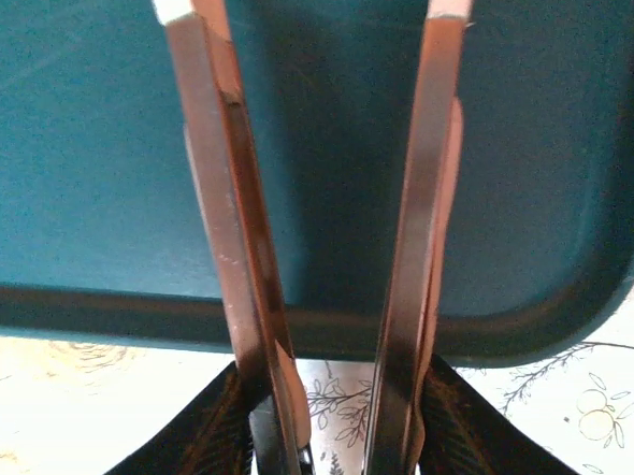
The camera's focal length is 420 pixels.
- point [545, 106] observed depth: 10.3 cm
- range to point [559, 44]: 10.1 cm
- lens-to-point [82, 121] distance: 10.8 cm
